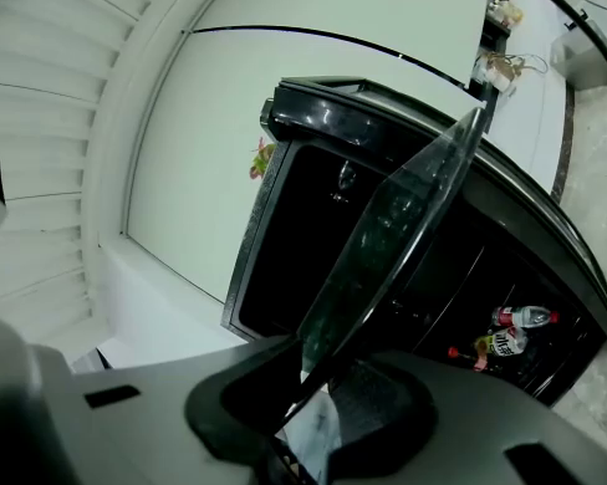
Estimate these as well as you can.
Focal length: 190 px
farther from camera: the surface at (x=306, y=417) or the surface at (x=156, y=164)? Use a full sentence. Looking at the surface at (x=306, y=417) and the surface at (x=156, y=164), the one further back is the surface at (x=156, y=164).
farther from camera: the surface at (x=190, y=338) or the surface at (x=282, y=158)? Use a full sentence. Looking at the surface at (x=190, y=338) and the surface at (x=282, y=158), the one further back is the surface at (x=190, y=338).
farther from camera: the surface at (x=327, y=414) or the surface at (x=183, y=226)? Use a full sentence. Looking at the surface at (x=327, y=414) and the surface at (x=183, y=226), the one further back is the surface at (x=183, y=226).
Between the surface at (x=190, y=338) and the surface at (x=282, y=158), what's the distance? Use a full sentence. The distance of the surface at (x=190, y=338) from the surface at (x=282, y=158) is about 51.8 in.
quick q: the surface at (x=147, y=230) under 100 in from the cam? Yes.
